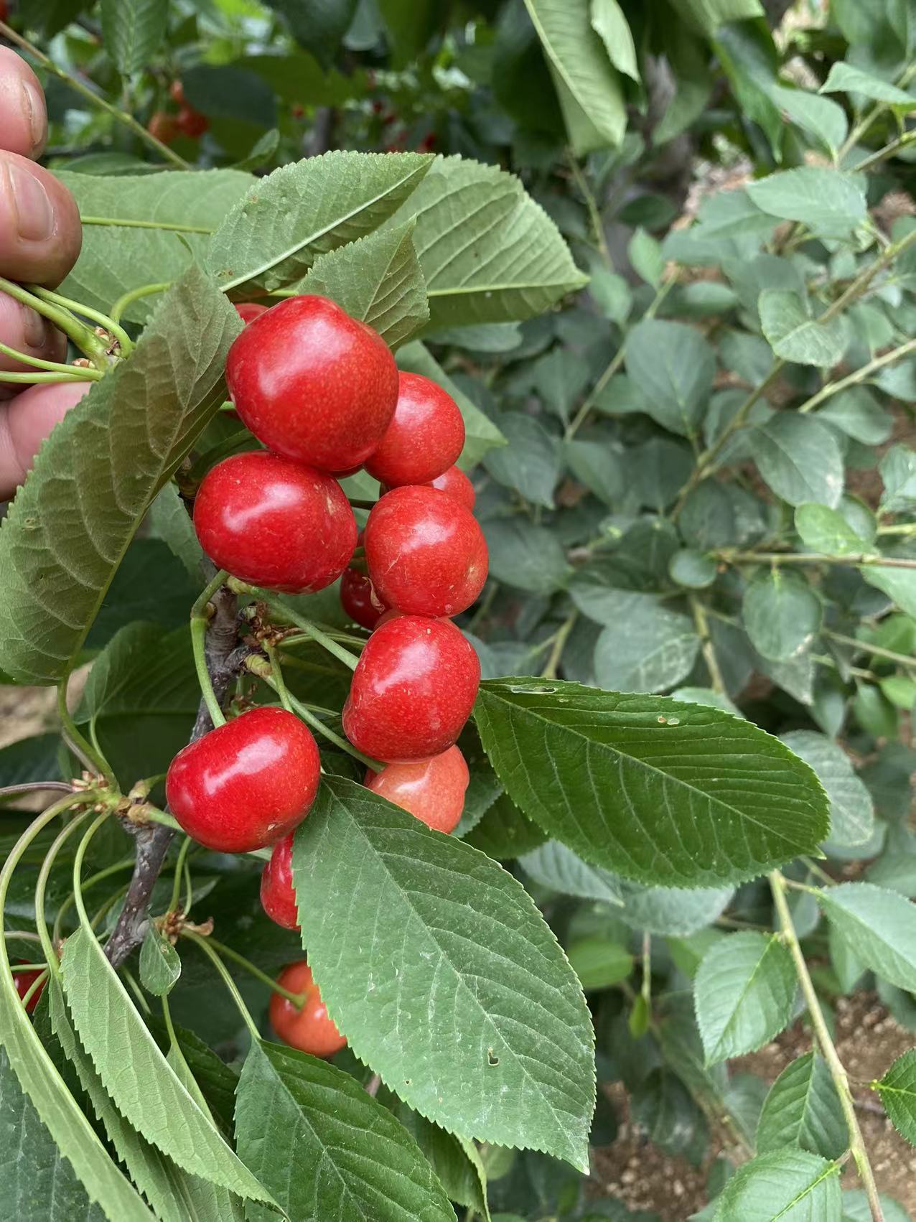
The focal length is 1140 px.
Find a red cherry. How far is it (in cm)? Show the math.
Position in the image: (313, 383)
Edge pixels: (252, 323), (375, 445)
Size in pixels = sqrt((375 - 252)^2 + (445 - 323)^2) = 173 px
Actual size: about 2.4 cm
Distance from the camera = focal length * actual size / size in pixels = 1140 * 2.4 / 173 = 15.8 cm
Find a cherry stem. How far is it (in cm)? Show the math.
Position in the image: (200, 647)
Edge pixels: (214, 725), (220, 569)
Size in pixels = sqrt((220 - 214)^2 + (725 - 569)^2) = 156 px
Actual size: about 2.4 cm
Distance from the camera = focal length * actual size / size in pixels = 1140 * 2.4 / 156 = 17.5 cm
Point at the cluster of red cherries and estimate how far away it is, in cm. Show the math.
Position in the image: (380, 589)
Edge pixels: (319, 1053), (349, 320)
Size in pixels = sqrt((349 - 319)^2 + (1053 - 320)^2) = 734 px
Actual size: about 10.7 cm
Distance from the camera = focal length * actual size / size in pixels = 1140 * 10.7 / 734 = 16.6 cm
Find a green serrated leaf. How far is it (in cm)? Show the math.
Position in the image: (444, 976)
Edge pixels: (315, 803), (583, 1166)
Size in pixels = sqrt((583 - 315)^2 + (1166 - 803)^2) = 451 px
Actual size: about 7.0 cm
Distance from the camera = focal length * actual size / size in pixels = 1140 * 7.0 / 451 = 17.7 cm
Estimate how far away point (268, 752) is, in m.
0.17
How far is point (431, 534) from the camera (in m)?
0.17
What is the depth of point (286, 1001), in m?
0.25
